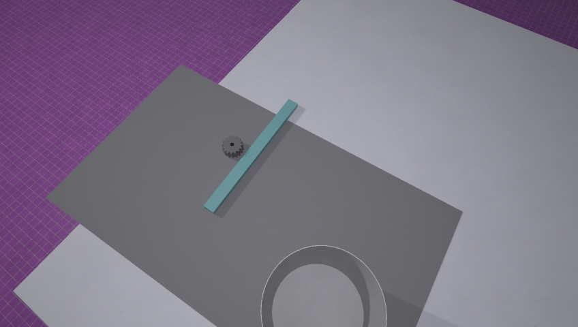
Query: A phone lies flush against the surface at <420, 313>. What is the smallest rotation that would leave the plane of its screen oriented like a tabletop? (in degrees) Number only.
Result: 6
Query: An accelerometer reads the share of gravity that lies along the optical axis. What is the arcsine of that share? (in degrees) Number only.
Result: 64
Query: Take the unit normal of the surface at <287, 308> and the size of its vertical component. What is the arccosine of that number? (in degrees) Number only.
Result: 0
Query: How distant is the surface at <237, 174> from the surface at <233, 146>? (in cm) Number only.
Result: 6
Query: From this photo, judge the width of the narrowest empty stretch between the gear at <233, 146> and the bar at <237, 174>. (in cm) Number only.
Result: 1
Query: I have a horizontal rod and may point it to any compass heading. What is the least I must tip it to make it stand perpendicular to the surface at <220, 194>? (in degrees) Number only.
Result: 90
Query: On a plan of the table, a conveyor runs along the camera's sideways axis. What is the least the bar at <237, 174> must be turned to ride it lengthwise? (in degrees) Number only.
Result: 57
